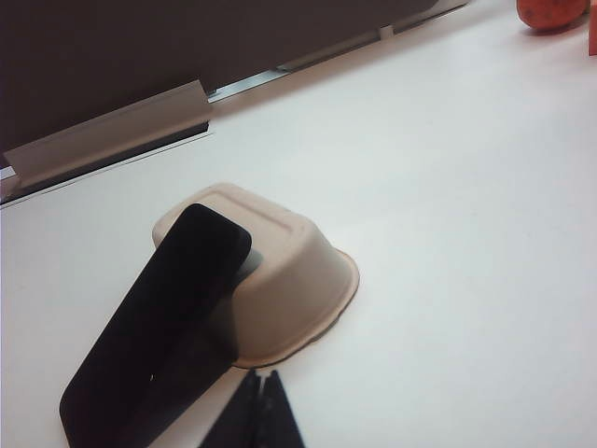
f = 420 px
- I'd like the distance from the camera to the upside-down cream tray @ [281, 279].
- Roughly 10.1 inches.
- I'd like the distance from the camera to the spot at [354, 110].
- Roughly 20.9 inches.
- I'd like the distance from the camera to the spot at [423, 375].
- Roughly 8.8 inches.
- I'd like the distance from the camera to the spot at [529, 245].
- Roughly 10.7 inches.
- I'd like the distance from the camera to the spot at [399, 431].
- Roughly 8.1 inches.
- I'd like the distance from the camera to the spot at [278, 158].
- Roughly 19.4 inches.
- Quick one: the spot at [328, 427] or the spot at [563, 258], which is farther out from the camera?
- The spot at [563, 258].
